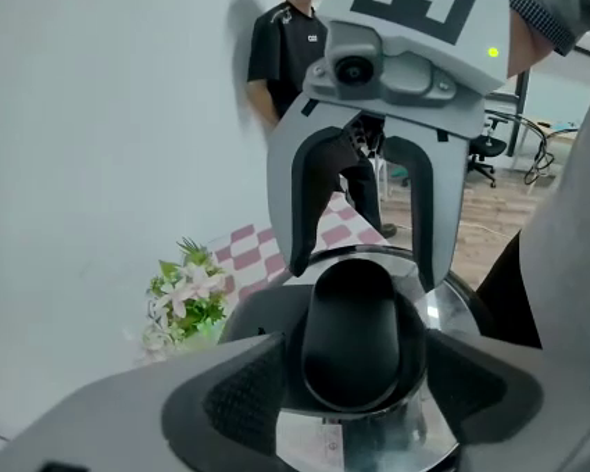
Measured from the camera, the black knob at (353, 331) is 10.7 centimeters away.
Judging by eye, the spot at (235, 168) is 87.2 centimeters from the camera.
The distance separating the spot at (453, 185) and the spot at (328, 81) is roughly 10.0 centimeters.
